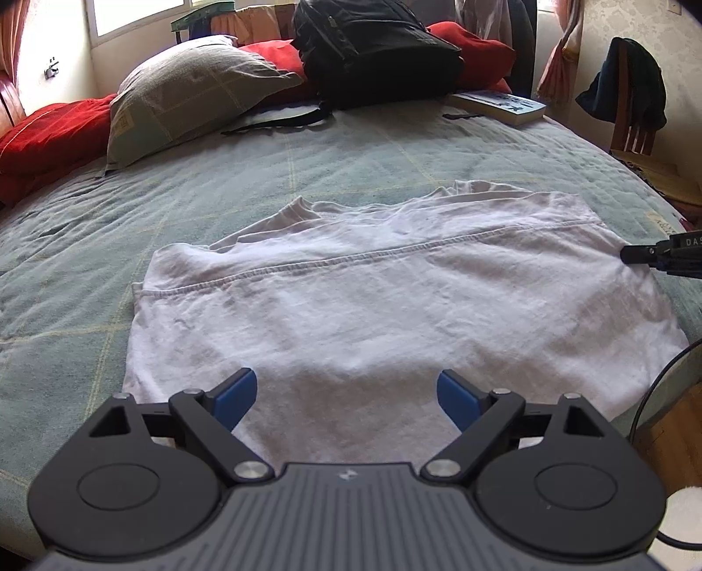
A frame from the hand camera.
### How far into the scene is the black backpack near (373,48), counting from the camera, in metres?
0.487 metres

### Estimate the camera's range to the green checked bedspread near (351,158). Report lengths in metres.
0.408 metres

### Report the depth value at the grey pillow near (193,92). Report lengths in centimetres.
52.0 centimetres

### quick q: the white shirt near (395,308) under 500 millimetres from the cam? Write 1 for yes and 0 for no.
1

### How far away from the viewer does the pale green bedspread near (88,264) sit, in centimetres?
28.5 centimetres

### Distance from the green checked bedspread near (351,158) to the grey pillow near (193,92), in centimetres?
41.1 centimetres

